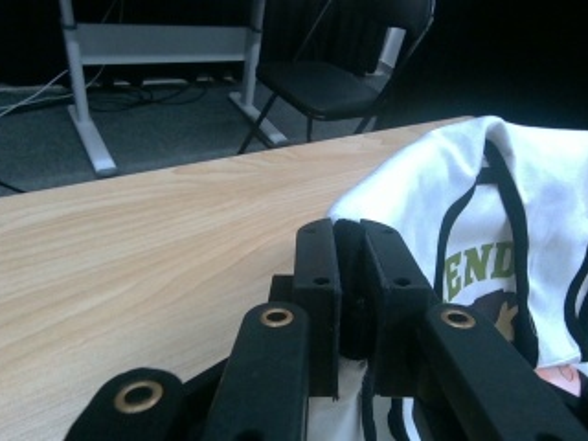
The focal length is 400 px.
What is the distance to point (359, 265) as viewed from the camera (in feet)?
0.322

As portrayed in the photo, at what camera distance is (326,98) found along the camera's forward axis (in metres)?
1.233

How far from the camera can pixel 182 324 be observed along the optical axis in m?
0.240

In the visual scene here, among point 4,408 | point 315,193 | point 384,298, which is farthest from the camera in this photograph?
point 315,193

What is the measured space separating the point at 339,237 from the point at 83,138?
1.669m

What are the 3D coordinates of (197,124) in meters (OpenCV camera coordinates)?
(-0.442, -0.443, 1.842)

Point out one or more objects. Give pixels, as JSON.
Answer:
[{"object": "white cloth", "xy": [559, 201]}]

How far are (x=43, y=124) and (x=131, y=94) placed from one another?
445 millimetres

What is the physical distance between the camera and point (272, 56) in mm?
2218

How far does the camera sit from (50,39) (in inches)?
65.90

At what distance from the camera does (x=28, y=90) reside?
1.745m

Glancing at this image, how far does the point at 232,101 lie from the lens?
2.066 m

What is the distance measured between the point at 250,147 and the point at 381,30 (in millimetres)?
1391

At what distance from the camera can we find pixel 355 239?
107mm

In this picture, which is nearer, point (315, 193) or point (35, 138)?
point (315, 193)

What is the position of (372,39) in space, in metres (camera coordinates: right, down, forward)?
(0.502, -1.164, 2.545)

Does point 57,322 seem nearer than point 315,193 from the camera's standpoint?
Yes

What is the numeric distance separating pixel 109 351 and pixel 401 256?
192 mm
